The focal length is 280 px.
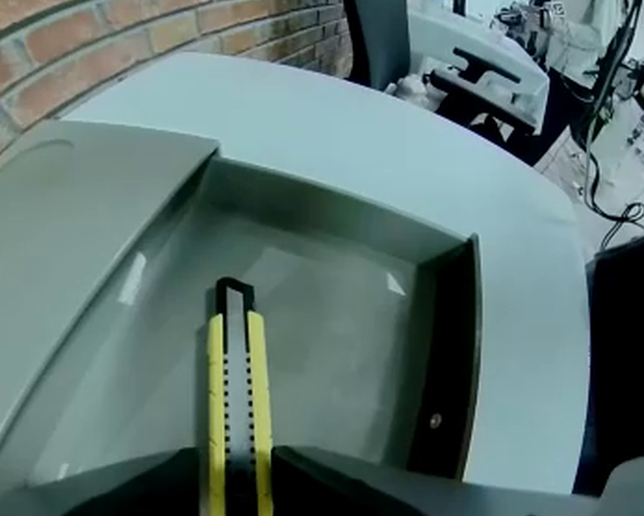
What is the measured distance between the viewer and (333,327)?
14.7 cm

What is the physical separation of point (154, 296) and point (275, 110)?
234 mm

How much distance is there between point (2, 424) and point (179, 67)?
46.5 centimetres

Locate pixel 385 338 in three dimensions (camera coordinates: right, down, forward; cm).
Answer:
(3.5, 4.2, 14.9)

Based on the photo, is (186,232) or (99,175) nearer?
(99,175)

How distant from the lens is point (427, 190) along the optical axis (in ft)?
0.784

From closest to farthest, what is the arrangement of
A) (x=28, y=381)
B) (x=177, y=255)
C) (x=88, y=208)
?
(x=28, y=381), (x=88, y=208), (x=177, y=255)

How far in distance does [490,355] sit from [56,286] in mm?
232

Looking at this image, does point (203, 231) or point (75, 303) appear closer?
point (75, 303)

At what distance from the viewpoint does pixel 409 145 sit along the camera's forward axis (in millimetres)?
278

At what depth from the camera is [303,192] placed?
0.536 ft

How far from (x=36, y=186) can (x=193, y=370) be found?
15.0 centimetres

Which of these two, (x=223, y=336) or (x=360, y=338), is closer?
(x=223, y=336)

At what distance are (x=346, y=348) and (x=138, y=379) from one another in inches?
4.20

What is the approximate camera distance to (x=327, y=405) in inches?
4.81

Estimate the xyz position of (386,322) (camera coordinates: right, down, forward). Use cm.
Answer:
(3.6, 3.4, 15.6)

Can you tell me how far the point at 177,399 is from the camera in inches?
4.17

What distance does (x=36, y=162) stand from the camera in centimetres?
12.6

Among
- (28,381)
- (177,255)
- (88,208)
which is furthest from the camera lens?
(177,255)

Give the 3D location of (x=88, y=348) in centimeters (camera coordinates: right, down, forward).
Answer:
(-10.8, 4.0, 9.6)

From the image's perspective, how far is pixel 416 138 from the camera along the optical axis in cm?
29.1

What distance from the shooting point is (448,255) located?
17.0cm

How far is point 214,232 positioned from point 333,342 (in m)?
0.096
